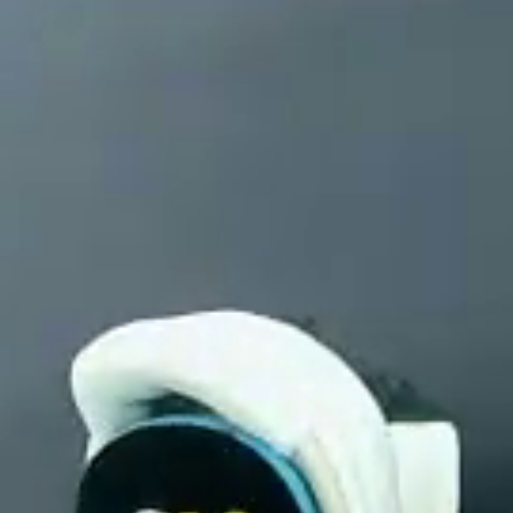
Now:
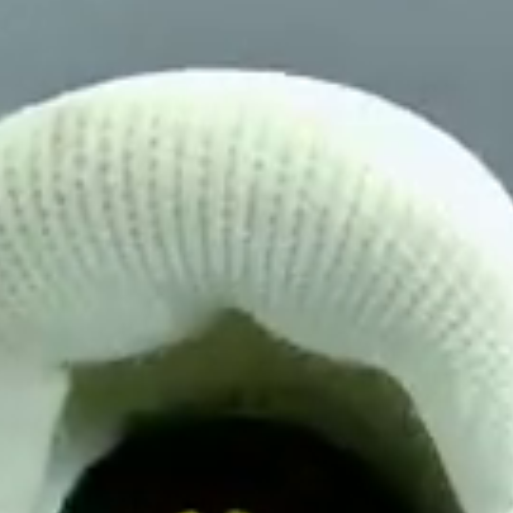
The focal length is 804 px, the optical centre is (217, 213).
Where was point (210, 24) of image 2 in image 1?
[295, 144]
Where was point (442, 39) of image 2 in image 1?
[450, 137]
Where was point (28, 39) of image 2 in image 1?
[181, 165]
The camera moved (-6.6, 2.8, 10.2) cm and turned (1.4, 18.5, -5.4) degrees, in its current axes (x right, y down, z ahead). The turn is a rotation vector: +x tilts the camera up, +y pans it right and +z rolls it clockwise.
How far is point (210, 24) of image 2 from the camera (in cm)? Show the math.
In image 1: (295, 144)
Lens distortion: small
With the camera's turn undone = (295, 144) rotated by (-1.4, -18.5, 5.4) degrees = (38, 158)
Shift in x = 38 - 210 = -172 px
Pixels from centre = 38 - 217 = -179 px
Depth = (focal length * move right - pixels from centre * move ahead) / shift = (804 * (-6.6) - (-179) * 10.2) / (-172) = (-5306.4 - (-1825.8)) / (-172) = -3480.6 / (-172) = 20.2 cm
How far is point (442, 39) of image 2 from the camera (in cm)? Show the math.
In image 1: (450, 137)
Lens distortion: too large to triangulate
Depth ~ 20.0 cm
